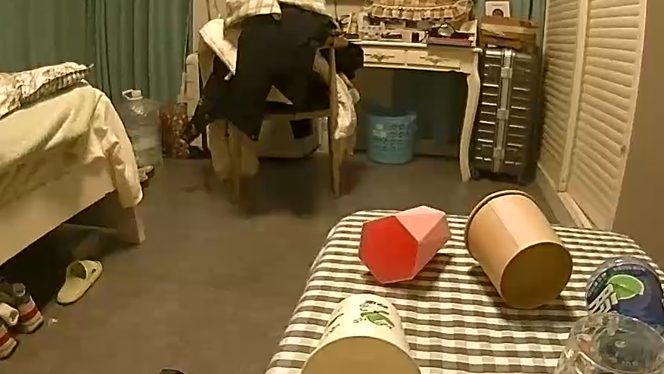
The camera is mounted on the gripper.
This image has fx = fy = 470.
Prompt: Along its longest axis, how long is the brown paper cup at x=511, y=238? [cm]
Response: 11.8 cm.

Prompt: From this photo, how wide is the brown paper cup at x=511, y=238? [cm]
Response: 7.3 cm.

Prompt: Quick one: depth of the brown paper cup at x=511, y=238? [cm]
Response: 40.0 cm.

